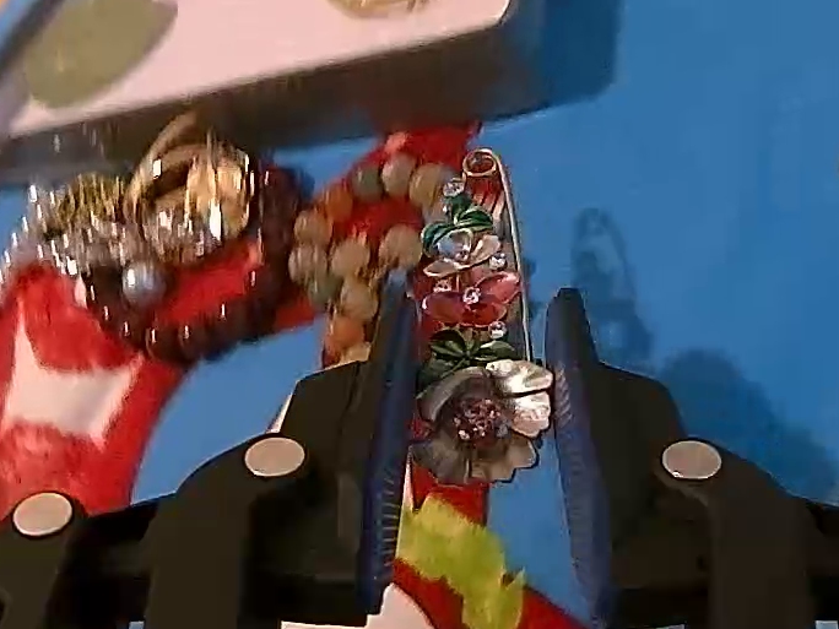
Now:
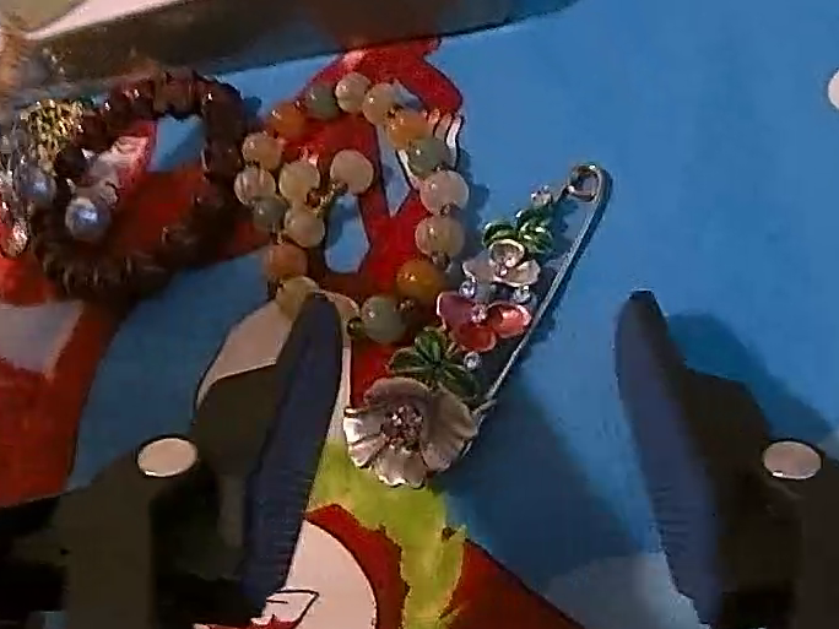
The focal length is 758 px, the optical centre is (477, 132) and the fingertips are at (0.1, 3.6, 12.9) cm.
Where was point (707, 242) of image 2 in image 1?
[735, 301]
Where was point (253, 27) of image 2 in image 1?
[294, 111]
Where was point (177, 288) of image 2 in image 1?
[231, 359]
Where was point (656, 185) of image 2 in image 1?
[689, 252]
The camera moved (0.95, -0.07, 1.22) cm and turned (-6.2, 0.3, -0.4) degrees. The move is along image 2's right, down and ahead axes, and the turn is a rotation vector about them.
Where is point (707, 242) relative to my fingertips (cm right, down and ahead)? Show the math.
In image 1: (735, 301)
Lens distortion: too large to triangulate
Estimated depth ≈ 13.7 cm
Right of the camera ≈ 4.3 cm
Down from the camera ≈ 2.1 cm
From the fingertips = (right, down, depth) − fingertips = (4.3, 2.1, 13.7) − (0.1, 3.6, 12.9) = (4.2, -1.5, 0.8) cm
If I closed now, would that point be between the fingertips? maybe
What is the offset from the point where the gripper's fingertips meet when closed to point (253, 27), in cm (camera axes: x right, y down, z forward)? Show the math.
In image 1: (294, 111)
Lens distortion: too large to triangulate
Estimated depth ≈ 20.6 cm
Right of the camera ≈ -6.3 cm
Down from the camera ≈ -3.0 cm
From the fingertips = (right, down, depth) − fingertips = (-6.3, -3.0, 20.6) − (0.1, 3.6, 12.9) = (-6.4, -6.6, 7.7) cm
If I closed now, would that point be between the fingertips? no
